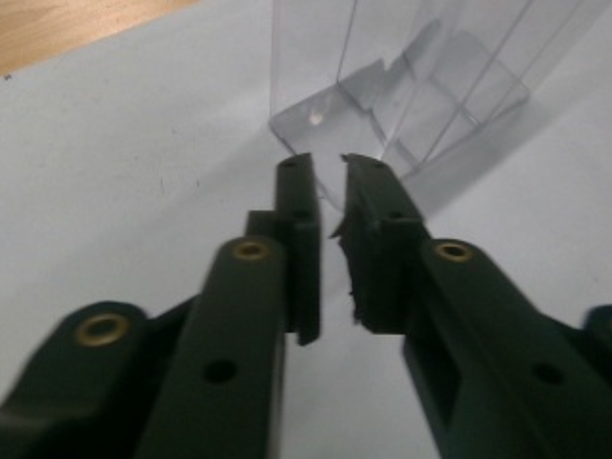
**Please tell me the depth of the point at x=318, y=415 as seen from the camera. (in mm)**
The point at x=318, y=415 sits about 136 mm away.

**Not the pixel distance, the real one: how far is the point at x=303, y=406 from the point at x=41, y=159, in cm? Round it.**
It comes to 14 cm.

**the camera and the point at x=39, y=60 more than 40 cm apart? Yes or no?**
no

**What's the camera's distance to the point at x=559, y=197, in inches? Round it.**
7 in or so.

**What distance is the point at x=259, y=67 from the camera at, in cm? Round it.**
It's about 20 cm away.

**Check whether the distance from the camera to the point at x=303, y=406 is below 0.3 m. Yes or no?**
yes

